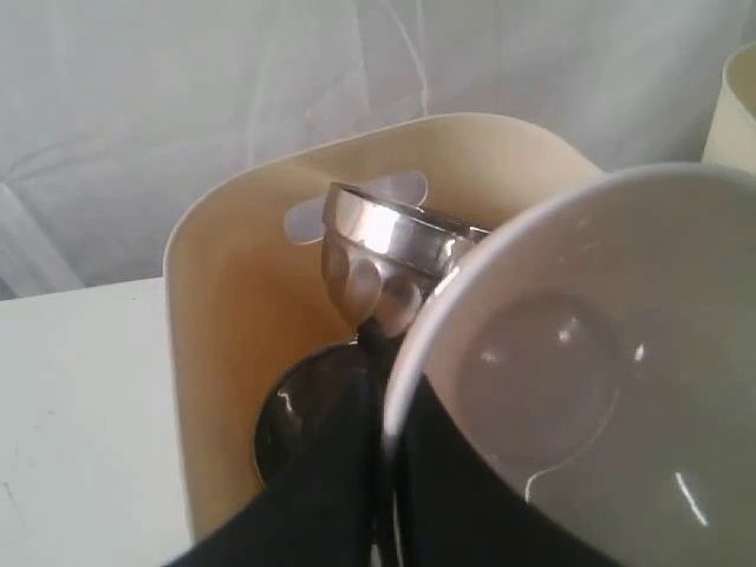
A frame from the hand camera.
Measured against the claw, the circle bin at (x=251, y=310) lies left.
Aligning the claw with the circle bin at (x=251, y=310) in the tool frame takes 65 mm left and 57 mm down.
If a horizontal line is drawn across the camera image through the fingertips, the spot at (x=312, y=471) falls below it.
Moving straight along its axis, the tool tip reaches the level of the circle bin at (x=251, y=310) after 167 mm.
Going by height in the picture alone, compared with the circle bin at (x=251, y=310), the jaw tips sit lower.
